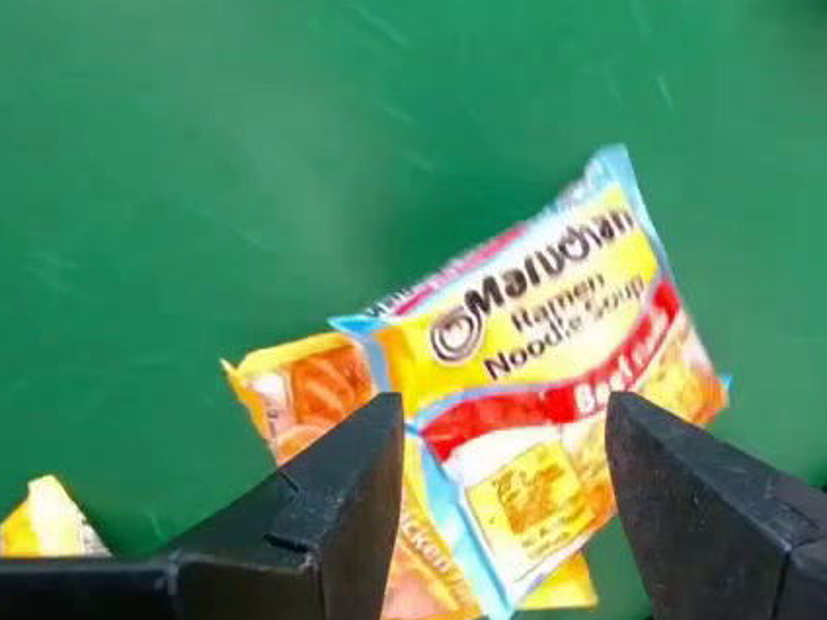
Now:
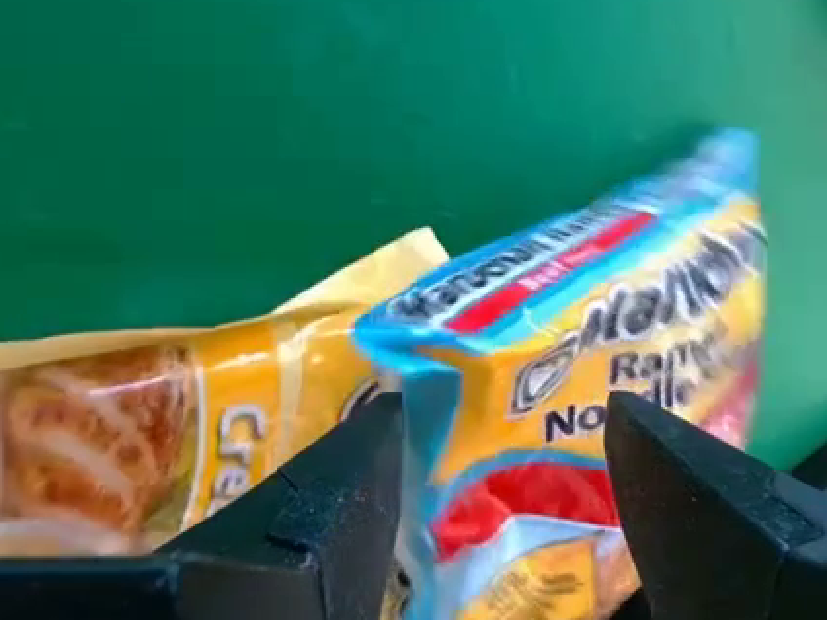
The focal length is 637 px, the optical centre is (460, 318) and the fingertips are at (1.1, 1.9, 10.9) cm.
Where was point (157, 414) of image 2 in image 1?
[351, 372]
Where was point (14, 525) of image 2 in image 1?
[301, 427]
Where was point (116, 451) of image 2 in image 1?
[336, 390]
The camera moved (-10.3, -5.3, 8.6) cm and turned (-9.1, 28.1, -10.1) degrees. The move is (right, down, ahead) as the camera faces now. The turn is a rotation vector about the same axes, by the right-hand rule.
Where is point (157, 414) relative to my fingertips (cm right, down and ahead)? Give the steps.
Same point in image 1: (351, 372)
Lens distortion: small
With the camera's turn undone = (351, 372) rotated by (9.1, -28.1, 10.1) degrees = (-34, 212)
Disparity in y = 212 − 414 = -202 px
Pixels from centre = 212 − 318 = -106 px
Depth = (focal length × move down − pixels from centre × move ahead) ÷ disparity = (637 × (-5.3) − (-106) × 8.6) ÷ (-202) = (-3376.1 − (-911.6)) ÷ (-202) = -2464.5 ÷ (-202) = 12.2 cm
Right of the camera = (x − centre x) × depth ÷ focal length = (157 − 460) × 12.2 ÷ 637 = -5.8 cm
Down from the camera = (y − centre y) × depth ÷ focal length = (414 − 318) × 12.2 ÷ 637 = 1.8 cm
Offset = (right, down, depth) − fingertips = (-5.8, 1.8, 12.2) − (1.1, 1.9, 10.9) = (-6.9, -0.1, 1.3) cm
Between the fingers? no
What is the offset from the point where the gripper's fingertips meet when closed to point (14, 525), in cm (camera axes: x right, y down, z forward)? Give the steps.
Same point in image 1: (301, 427)
Lens distortion: small
With the camera's turn undone = (301, 427) rotated by (9.1, -28.1, 10.1) degrees = (-124, 269)
Disparity in y = 269 − 525 = -256 px
Pixels from centre = 269 − 318 = -49 px
Depth = (focal length × move down − pixels from centre × move ahead) ÷ disparity = (637 × (-5.3) − (-49) × 8.6) ÷ (-256) = (-3376.1 − (-421.4)) ÷ (-256) = -2954.7 ÷ (-256) = 11.5 cm
Right of the camera = (x − centre x) × depth ÷ focal length = (14 − 460) × 11.5 ÷ 637 = -8.1 cm
Down from the camera = (y − centre y) × depth ÷ focal length = (525 − 318) × 11.5 ÷ 637 = 3.7 cm
Offset = (right, down, depth) − fingertips = (-8.1, 3.7, 11.5) − (1.1, 1.9, 10.9) = (-9.2, 1.8, 0.6) cm
Between the fingers? no
